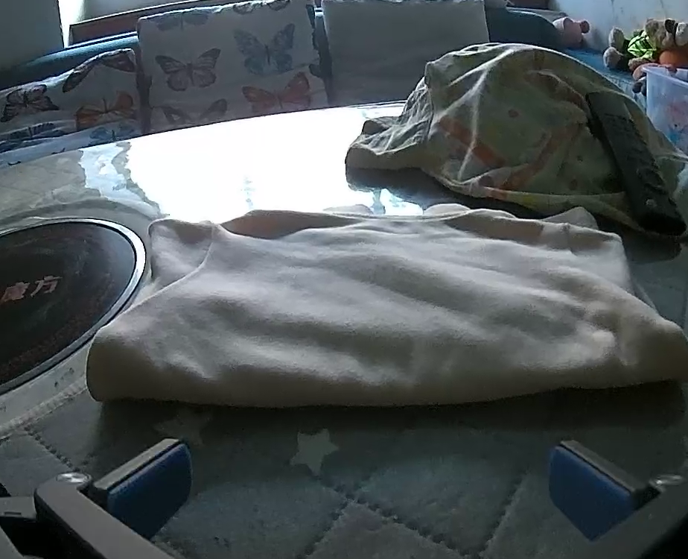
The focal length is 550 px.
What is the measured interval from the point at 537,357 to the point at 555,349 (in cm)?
1.0

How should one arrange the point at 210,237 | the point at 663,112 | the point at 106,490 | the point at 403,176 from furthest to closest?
the point at 663,112
the point at 403,176
the point at 210,237
the point at 106,490

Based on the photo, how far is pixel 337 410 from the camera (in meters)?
0.234

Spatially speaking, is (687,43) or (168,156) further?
(687,43)

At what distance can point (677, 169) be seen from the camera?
1.340 ft

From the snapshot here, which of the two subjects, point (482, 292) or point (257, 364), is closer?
point (257, 364)

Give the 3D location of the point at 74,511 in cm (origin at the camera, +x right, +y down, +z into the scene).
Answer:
(-4.3, 3.6, 7.5)

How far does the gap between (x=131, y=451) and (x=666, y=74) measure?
5.637 ft

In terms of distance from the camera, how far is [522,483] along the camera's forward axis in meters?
0.193

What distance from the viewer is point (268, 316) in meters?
0.256

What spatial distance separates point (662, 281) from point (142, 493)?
1.052ft

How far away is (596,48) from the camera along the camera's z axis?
200.8 centimetres

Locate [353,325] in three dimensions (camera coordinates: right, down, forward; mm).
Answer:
(4, 21, 249)

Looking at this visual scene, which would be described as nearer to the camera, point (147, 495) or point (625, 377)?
point (147, 495)

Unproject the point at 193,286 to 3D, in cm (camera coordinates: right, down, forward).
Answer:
(-7.6, 0.3, 27.4)

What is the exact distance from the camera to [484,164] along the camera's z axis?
1.357 ft

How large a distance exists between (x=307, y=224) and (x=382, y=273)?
7.8 centimetres

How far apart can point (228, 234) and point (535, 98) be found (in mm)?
279

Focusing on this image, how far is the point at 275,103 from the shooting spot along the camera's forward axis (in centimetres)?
179.0

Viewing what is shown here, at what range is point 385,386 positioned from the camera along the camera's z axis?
0.742ft

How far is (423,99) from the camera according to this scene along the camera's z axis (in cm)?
50.2

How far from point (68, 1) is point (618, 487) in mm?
2403

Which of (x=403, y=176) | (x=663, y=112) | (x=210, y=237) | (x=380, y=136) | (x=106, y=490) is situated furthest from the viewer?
(x=663, y=112)
